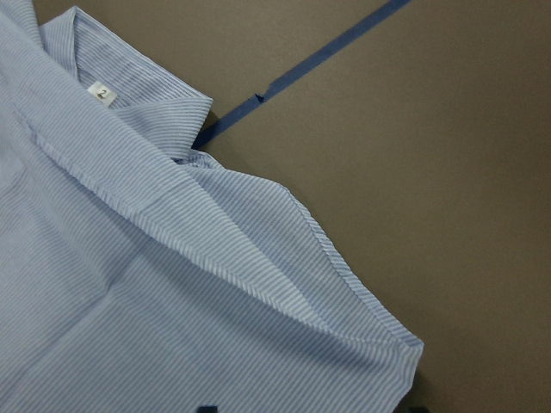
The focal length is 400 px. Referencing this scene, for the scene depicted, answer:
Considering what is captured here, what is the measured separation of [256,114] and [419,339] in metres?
0.167

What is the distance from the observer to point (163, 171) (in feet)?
0.752

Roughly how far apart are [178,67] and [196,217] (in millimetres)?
127

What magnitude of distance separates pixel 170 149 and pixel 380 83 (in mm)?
142

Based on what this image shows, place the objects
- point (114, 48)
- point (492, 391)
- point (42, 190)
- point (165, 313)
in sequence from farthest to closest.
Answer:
1. point (114, 48)
2. point (42, 190)
3. point (165, 313)
4. point (492, 391)

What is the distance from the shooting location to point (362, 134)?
24.9 centimetres

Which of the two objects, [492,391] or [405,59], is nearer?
[492,391]

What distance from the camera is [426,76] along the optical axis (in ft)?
0.826

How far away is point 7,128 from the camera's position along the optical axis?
0.278m

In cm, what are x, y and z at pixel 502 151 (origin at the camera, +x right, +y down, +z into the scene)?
(13.1, -3.1, 23.0)

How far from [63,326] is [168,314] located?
0.062 m

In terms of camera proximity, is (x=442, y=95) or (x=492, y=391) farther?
(x=442, y=95)

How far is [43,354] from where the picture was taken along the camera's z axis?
227 mm

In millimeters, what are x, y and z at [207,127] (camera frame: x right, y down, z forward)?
(-47, -52, 267)

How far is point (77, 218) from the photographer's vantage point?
0.244m

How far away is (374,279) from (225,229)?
0.087 metres

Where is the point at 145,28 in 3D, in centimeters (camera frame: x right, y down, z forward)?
(-10.1, -13.7, 30.7)

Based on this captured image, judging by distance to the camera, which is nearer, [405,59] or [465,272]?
[465,272]

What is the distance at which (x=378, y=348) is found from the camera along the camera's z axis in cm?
19.7

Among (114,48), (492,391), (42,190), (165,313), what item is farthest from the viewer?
(114,48)

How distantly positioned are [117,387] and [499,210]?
233 mm

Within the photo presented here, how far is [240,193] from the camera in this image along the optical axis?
23.7cm

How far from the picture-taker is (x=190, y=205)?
0.732ft
